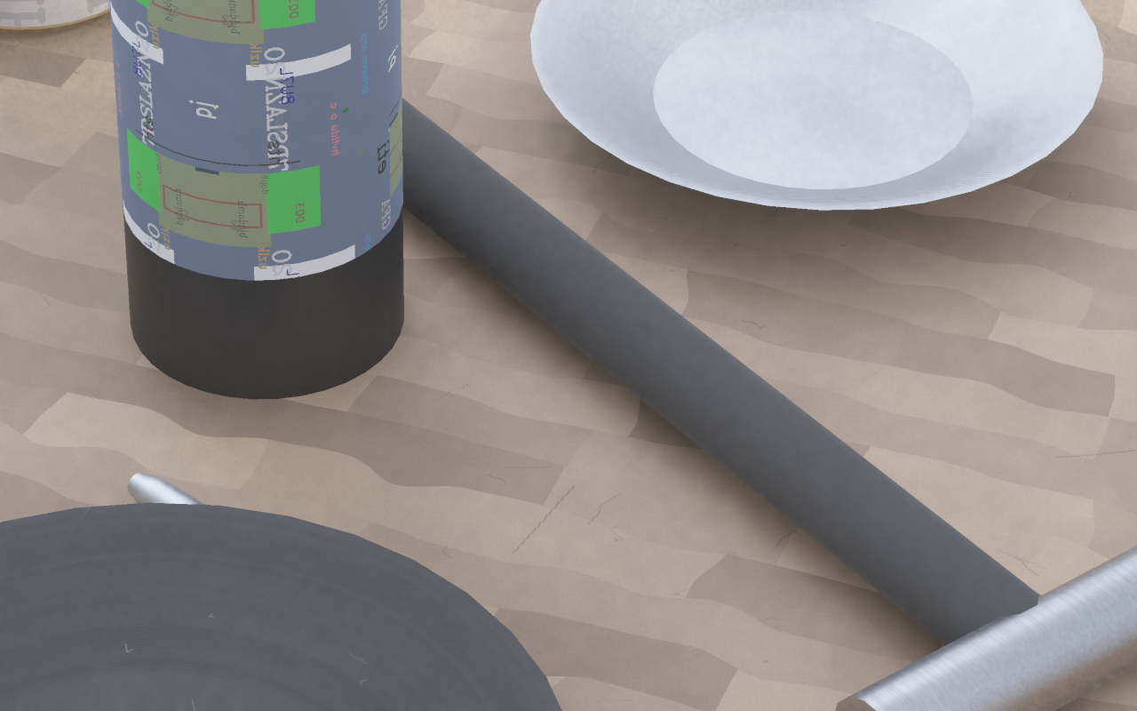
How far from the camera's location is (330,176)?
105.7 centimetres

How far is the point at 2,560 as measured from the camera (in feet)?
3.32

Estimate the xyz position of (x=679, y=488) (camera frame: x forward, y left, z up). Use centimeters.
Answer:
(106.7, -2.9, -3.5)

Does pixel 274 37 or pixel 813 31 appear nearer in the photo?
pixel 274 37

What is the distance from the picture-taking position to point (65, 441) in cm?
107.9

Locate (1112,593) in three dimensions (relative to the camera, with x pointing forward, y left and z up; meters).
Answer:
(0.996, -0.134, -0.058)

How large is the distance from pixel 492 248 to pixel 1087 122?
7.87 inches

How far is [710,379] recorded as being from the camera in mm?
1064

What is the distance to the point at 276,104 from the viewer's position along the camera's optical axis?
103.7 cm

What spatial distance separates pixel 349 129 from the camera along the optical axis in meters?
1.05

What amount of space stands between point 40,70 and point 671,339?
0.817ft

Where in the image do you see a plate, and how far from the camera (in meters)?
[822,91], 1.210 meters

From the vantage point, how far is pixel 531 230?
3.658 feet

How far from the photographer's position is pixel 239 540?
101.8 cm

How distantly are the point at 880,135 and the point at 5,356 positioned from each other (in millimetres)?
268

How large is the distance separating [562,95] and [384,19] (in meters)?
0.14

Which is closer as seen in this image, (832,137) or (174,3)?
(174,3)
